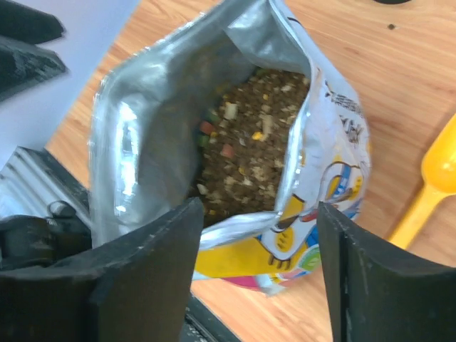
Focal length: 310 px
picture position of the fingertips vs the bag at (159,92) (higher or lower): lower
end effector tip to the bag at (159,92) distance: 141mm
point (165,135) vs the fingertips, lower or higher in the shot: higher
